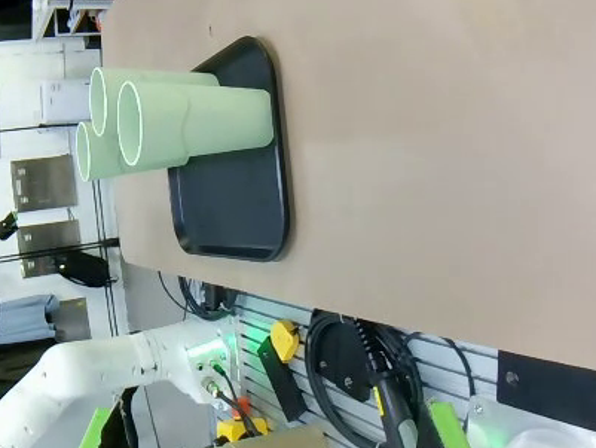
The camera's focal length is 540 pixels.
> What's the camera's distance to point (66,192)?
about 4168 mm
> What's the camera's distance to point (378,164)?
about 468 mm
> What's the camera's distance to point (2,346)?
about 3782 mm
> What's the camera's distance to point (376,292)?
about 484 mm
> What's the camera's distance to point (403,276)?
about 454 mm
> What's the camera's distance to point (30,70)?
about 3998 mm
